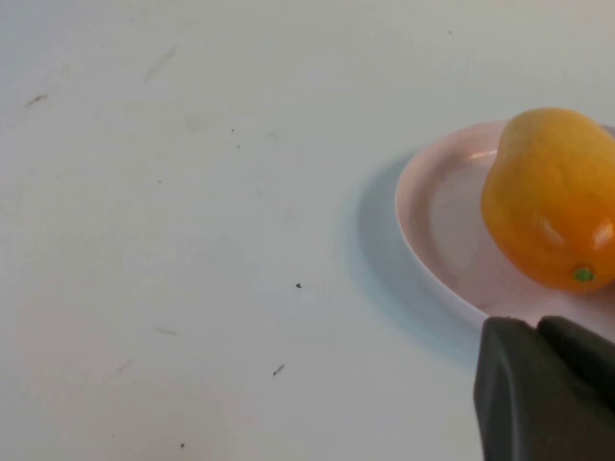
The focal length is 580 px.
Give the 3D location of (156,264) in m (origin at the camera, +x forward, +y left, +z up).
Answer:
(0.308, 0.078, -0.011)

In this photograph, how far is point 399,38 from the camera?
0.513 meters

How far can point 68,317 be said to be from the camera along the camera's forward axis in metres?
0.282

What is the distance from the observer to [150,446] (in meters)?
0.234

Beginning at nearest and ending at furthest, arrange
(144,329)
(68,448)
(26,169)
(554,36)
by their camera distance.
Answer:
(68,448) < (144,329) < (26,169) < (554,36)

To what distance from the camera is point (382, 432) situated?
0.238 metres

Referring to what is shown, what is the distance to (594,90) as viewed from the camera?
0.448 m

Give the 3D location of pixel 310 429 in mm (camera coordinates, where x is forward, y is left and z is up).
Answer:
(239, -3, -76)

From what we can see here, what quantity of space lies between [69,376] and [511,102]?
1.147ft

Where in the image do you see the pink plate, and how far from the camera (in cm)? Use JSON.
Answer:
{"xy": [432, 227], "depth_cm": 32.6}

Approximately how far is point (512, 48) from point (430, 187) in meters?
0.224

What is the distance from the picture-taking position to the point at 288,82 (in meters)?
0.454

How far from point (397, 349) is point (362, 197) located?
4.42 inches

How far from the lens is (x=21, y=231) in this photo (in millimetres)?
327

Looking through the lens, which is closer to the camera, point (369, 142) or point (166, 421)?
point (166, 421)

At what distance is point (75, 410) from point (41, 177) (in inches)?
6.91

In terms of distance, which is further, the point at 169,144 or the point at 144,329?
the point at 169,144

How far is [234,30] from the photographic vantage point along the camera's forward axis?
0.525 m
